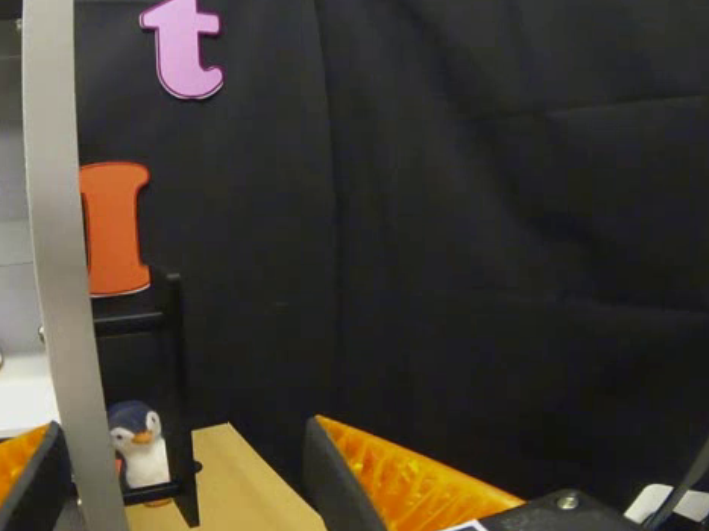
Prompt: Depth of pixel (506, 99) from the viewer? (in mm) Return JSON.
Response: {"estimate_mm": 888}

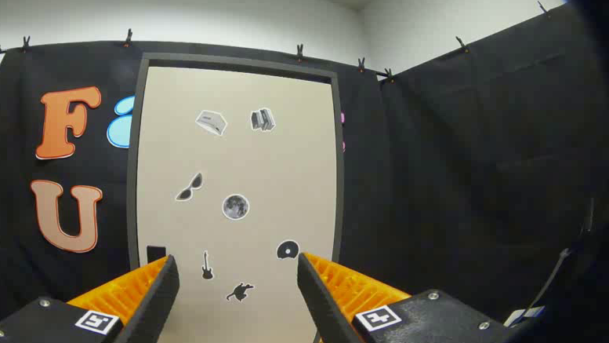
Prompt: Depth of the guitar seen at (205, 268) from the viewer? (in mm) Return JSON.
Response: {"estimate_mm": 346}

